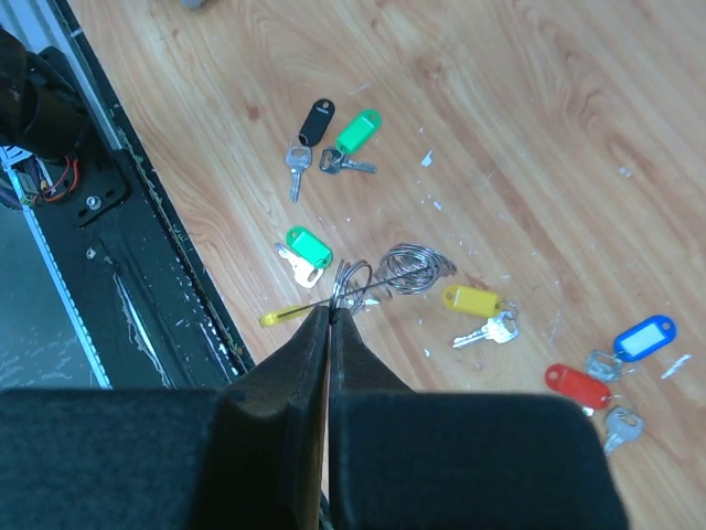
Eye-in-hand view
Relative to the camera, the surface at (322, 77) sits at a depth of 16 inches.
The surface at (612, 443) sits 13 inches from the camera.
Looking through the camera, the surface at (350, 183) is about 15 inches away.
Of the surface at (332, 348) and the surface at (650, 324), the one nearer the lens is the surface at (332, 348).
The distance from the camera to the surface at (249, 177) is 16 inches.
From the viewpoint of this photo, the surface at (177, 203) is 16 inches away.
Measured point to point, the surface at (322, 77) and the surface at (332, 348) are 14 inches apart.
